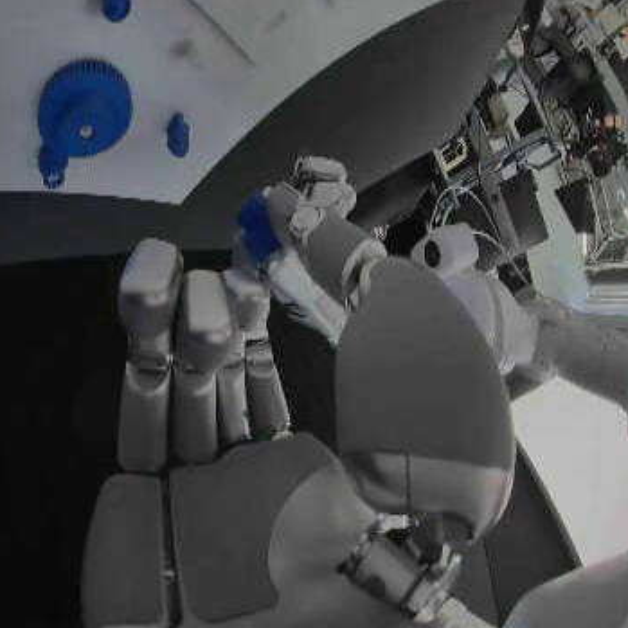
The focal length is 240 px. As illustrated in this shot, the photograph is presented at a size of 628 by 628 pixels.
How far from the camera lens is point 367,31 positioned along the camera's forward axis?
0.487 ft

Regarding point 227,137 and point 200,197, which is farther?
point 200,197

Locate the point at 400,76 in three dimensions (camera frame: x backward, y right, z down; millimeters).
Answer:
(-230, 111, -227)

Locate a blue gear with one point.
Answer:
[85, 101]

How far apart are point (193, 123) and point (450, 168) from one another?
2.018 m

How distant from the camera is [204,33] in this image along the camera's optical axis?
0.097 meters

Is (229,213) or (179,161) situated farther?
(229,213)

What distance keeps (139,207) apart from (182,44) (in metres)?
0.178

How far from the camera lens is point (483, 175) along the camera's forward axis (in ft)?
3.098

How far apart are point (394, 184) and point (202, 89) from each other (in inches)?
49.10

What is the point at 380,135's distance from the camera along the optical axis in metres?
0.364

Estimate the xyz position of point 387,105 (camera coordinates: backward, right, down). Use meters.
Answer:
(-0.282, 0.108, -0.230)

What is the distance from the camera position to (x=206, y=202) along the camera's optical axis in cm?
30.2

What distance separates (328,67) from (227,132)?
10.9cm

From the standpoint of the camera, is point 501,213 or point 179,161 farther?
point 501,213

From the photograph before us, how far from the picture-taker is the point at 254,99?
6.88 inches

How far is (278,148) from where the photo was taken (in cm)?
27.3

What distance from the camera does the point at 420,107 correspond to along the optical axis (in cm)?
31.5
